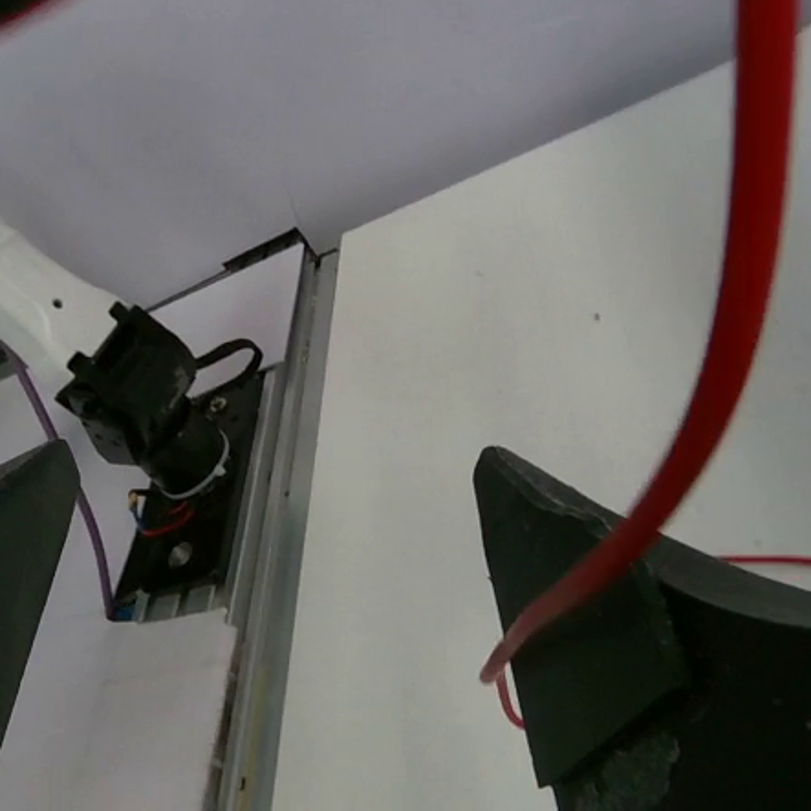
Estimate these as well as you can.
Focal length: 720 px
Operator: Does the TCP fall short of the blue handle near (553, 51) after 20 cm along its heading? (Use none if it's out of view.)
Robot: none
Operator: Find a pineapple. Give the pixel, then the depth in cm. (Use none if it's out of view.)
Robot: none
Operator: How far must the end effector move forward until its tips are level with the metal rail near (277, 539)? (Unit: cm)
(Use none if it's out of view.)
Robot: The gripper's remaining advance to be level with the metal rail near (277, 539) is 14.3 cm.
